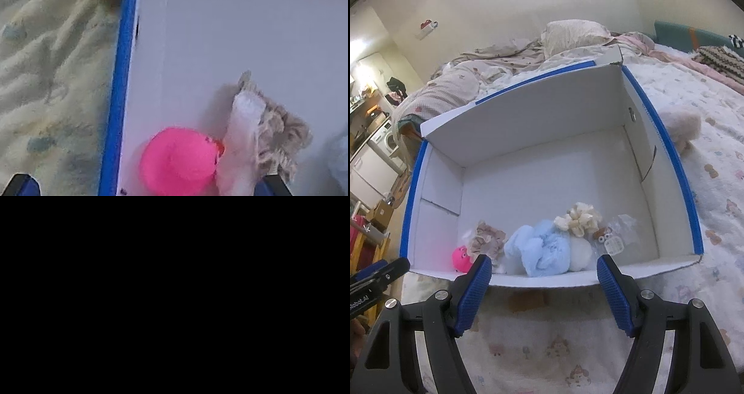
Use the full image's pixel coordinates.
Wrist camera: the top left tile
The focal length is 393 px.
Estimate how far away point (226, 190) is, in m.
0.23
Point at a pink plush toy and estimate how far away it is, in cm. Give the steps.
Pixel: (180, 162)
Endpoints: (140, 154), (215, 174)
Apparent size = sqrt((215 - 140)^2 + (174 - 154)^2) = 78 px
Physical size: about 4.7 cm
Distance = focal length * physical size / apparent size = 393 * 4.7 / 78 = 23.7 cm
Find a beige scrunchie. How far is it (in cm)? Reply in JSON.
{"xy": [269, 143], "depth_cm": 22.2}
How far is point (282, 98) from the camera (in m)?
0.27
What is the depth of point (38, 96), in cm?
27.1
